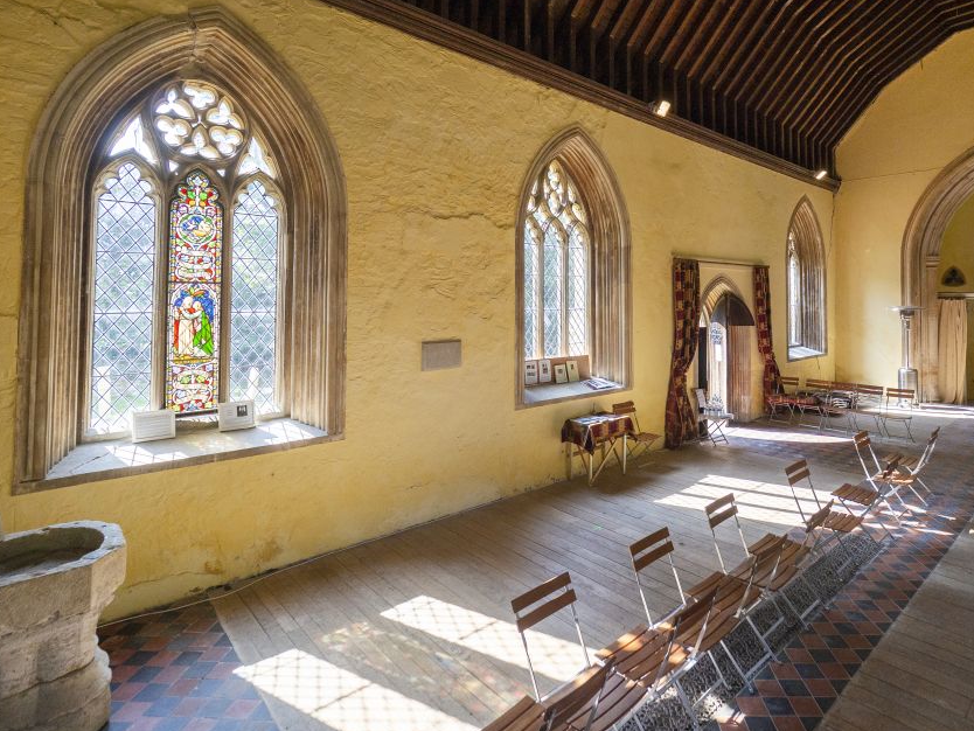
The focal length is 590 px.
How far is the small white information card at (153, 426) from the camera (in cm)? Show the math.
Opposite edges: (129, 426), (176, 426)
Actual size ~ 38.8 cm
Apparent size = 176 - 129 = 47 px
Depth = focal length * actual size / apparent size = 590 * 38.8 / 47 = 487.1 cm
